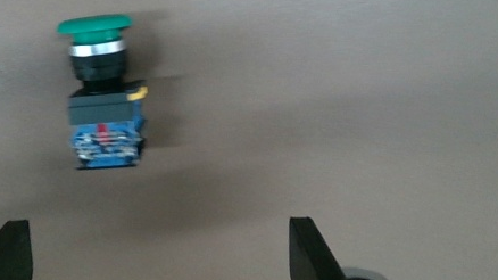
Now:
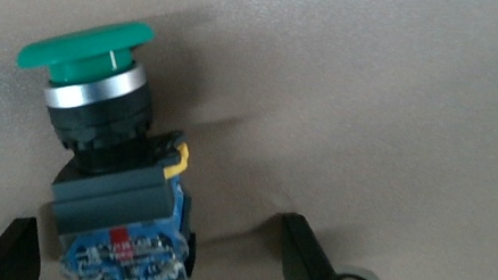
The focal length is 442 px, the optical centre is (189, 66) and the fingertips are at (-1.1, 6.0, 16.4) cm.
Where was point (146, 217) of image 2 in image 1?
[116, 120]
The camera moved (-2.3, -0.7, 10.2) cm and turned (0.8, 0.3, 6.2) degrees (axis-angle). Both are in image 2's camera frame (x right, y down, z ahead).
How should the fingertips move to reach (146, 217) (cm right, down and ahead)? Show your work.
In image 1: (116, 120)
Lens distortion: small
Corrected for the turn = (116, 120) rotated by (-0.8, -0.3, -6.2) degrees = (120, 134)
Shift in y = 134 - 217 = -83 px
Pixels from centre = 134 - 66 = 68 px
Depth = (focal length × move down - pixels from centre × move ahead) / shift = (442 × (-0.7) - 68 × 10.2) / (-83) = (-309.4 - 693.6) / (-83) = -1003 / (-83) = 12.1 cm
Right of the camera = (x - centre x) × depth / focal length = (146 - 189) × 12.1 / 442 = -1.2 cm
Down from the camera = (y - centre y) × depth / focal length = (217 - 66) × 12.1 / 442 = 4.1 cm
Offset = (right, down, depth) - fingertips = (-1.2, 4.1, 12.1) - (-1.1, 6.0, 16.4) = (-0.1, -1.9, -4.3) cm
Is that point where the fingertips would close? no
